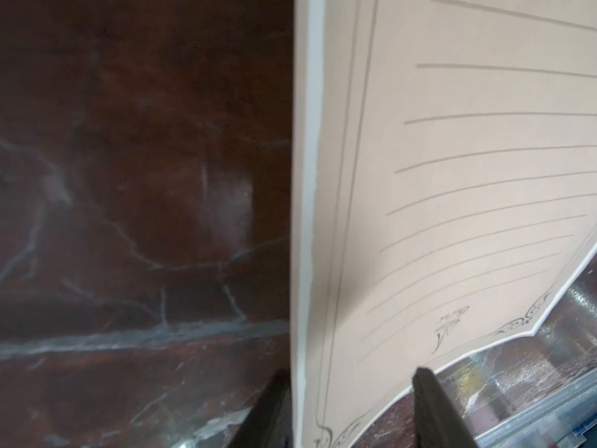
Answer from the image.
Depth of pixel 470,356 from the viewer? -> 19.5cm
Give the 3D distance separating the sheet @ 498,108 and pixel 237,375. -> 11.8cm
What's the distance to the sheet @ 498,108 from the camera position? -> 8.0cm
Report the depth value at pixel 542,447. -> 63.9cm
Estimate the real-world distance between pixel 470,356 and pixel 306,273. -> 15.7cm
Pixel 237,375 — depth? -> 12.8cm
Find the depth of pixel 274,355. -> 12.8cm
